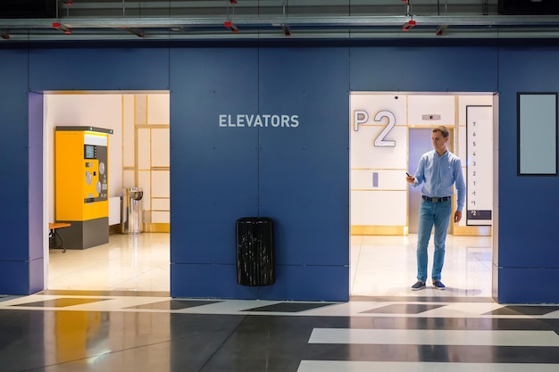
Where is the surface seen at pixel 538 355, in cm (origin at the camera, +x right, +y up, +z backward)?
(189, -124, -480)

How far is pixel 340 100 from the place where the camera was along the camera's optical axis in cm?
674

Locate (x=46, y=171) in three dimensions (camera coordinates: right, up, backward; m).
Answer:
(-2.63, 0.16, -7.44)

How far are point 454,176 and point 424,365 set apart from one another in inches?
133

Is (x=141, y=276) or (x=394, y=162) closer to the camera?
(x=141, y=276)

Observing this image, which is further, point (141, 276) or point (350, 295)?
point (141, 276)

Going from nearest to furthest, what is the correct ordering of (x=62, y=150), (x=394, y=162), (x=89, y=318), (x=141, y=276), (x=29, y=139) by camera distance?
(x=89, y=318) → (x=29, y=139) → (x=141, y=276) → (x=62, y=150) → (x=394, y=162)

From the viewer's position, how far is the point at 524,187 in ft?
21.9

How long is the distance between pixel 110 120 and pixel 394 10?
7907 mm

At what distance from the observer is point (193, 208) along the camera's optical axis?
22.5 ft

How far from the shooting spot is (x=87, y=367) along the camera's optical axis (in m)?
4.46

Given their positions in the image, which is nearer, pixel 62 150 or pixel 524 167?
pixel 524 167

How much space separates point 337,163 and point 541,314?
2.42 m

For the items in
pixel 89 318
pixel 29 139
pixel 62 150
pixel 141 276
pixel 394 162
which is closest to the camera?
pixel 89 318

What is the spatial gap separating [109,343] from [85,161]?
6.44 meters

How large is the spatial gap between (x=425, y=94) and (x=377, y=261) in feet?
11.6

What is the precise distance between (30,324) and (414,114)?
9293 millimetres

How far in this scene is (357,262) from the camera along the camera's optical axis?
9.57m

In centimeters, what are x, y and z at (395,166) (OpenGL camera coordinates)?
(233, 40, -1329)

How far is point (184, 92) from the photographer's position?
6.86m

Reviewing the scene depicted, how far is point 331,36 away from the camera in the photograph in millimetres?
6723

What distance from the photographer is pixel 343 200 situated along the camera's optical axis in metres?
6.73

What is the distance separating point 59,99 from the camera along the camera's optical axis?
11.1 meters
